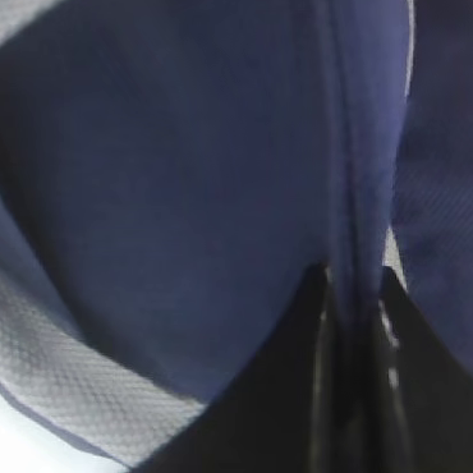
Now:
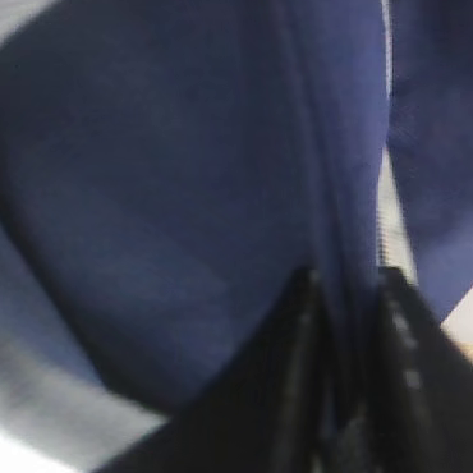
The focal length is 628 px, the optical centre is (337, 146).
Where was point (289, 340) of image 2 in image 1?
on the gripper
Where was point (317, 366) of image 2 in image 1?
on the gripper
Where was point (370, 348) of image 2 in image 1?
on the gripper
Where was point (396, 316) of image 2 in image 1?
on the gripper
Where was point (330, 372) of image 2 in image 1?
on the gripper
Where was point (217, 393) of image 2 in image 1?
on the gripper
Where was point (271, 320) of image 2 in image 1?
on the gripper
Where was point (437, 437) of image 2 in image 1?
on the gripper
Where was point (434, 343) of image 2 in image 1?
on the gripper
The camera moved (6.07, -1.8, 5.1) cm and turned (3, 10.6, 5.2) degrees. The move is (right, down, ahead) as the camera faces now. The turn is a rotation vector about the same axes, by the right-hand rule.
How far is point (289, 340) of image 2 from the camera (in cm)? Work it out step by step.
Same point in image 1: it moves with the camera, so can't triangulate
Estimated depth ≈ 8.8 cm
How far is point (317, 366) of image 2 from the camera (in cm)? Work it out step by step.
Same point in image 1: it moves with the camera, so can't triangulate
Estimated depth ≈ 9.4 cm
